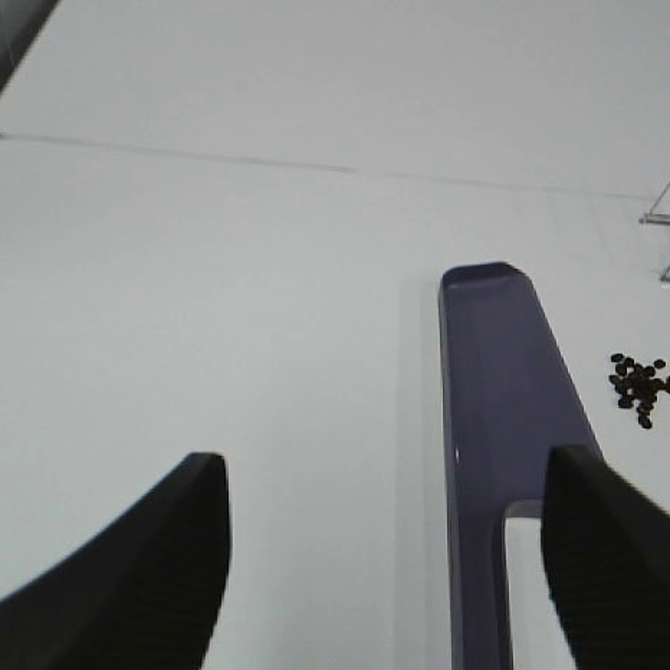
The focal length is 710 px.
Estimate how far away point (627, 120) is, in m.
0.766
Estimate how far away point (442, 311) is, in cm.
53.8
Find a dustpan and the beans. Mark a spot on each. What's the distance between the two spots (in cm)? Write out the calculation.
Dustpan: at (493, 432), depth ≈ 47.7 cm
Beans: at (649, 387), depth ≈ 52.5 cm
Gap in the image plane ≈ 12.4 cm
Depth gap = 52.5 − 47.7 = 4.8 cm
Straight-line distance = √(gap in the image plane² + depth gap²) = √(12.4² + 4.8²) = 13.3 cm
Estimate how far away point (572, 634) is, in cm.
10.8
